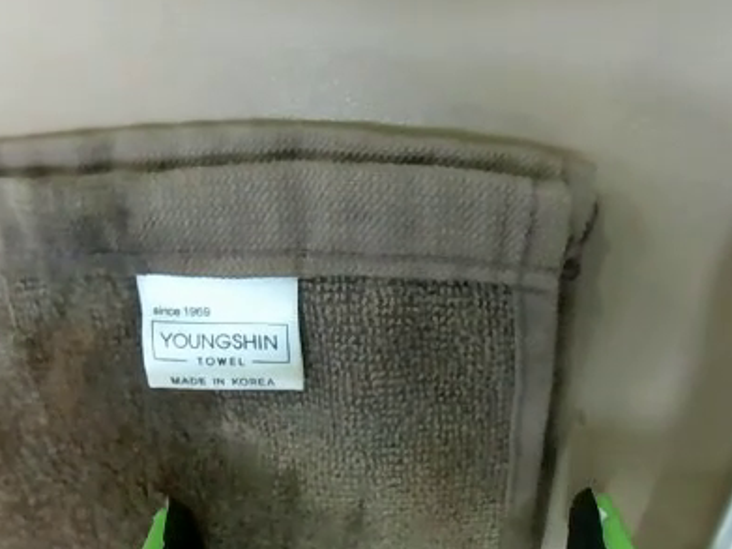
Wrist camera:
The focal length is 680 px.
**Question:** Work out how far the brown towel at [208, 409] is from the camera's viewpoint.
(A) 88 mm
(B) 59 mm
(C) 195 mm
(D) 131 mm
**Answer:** D

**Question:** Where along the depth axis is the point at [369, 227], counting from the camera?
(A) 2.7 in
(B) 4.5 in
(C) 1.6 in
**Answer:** B

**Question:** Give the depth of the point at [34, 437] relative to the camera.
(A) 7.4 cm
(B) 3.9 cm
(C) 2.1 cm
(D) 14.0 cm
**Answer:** D

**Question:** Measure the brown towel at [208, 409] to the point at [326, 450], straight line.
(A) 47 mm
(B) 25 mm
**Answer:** B

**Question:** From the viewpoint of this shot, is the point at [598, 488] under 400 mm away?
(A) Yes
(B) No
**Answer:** A

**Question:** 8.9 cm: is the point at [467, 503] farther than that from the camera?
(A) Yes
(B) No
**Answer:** A

